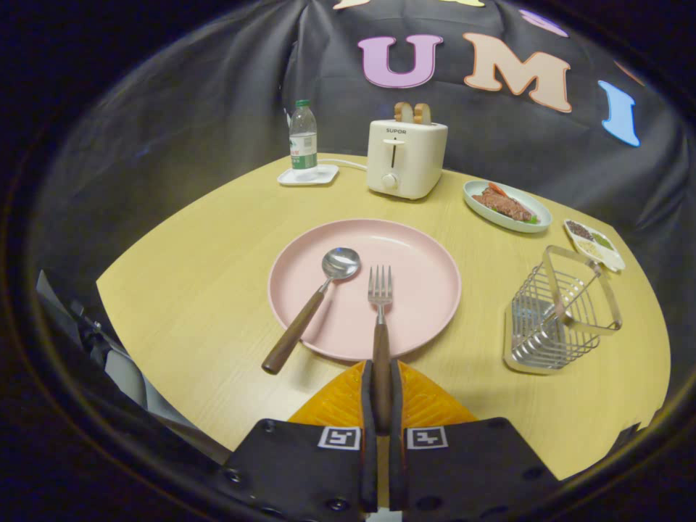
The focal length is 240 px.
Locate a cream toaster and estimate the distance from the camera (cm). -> (407,156), 37cm
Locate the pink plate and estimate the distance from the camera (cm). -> (417,289), 25cm
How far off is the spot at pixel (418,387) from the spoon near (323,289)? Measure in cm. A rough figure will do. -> approximately 15cm
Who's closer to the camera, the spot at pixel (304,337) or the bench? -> I can't spot any bench.
